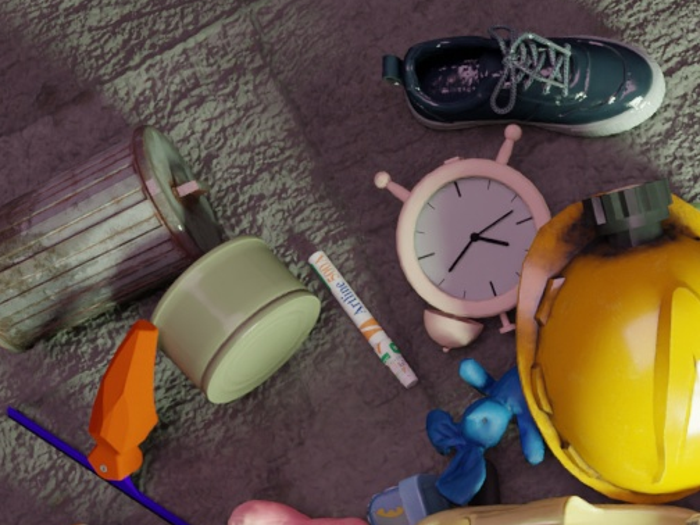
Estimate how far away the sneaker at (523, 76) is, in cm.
108.2
